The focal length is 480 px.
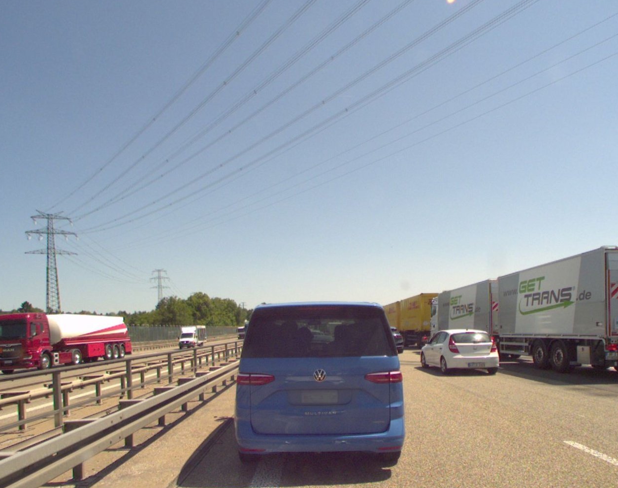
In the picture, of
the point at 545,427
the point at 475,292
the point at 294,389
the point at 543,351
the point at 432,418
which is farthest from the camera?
the point at 475,292

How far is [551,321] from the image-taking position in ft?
51.7

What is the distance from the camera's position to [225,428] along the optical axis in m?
7.04

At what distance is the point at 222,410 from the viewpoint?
8.37 meters

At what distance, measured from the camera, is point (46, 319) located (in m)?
27.4

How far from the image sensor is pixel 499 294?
1994 cm

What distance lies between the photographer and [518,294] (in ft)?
59.7

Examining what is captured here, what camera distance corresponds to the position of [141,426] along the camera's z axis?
5176 mm

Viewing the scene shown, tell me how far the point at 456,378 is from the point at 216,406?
8.08 metres

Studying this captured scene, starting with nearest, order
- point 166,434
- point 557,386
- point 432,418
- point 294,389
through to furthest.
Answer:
point 294,389
point 166,434
point 432,418
point 557,386

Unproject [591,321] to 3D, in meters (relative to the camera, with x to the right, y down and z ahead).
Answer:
(8.06, 2.22, 13.53)

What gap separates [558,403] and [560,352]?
7060 millimetres

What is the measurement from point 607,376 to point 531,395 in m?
5.30

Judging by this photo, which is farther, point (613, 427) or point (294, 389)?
point (613, 427)

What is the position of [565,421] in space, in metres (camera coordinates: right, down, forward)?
(4.10, 2.79, 7.29)

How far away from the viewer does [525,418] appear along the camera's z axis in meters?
7.63

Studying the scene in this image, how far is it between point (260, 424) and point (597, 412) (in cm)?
647

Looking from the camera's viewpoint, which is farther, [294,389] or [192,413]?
[192,413]

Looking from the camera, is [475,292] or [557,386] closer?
[557,386]

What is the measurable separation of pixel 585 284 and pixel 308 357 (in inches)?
486

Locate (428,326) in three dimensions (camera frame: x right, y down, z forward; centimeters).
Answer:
(870, 592, 3427)

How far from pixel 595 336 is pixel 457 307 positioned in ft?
40.4

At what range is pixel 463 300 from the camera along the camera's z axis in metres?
24.7
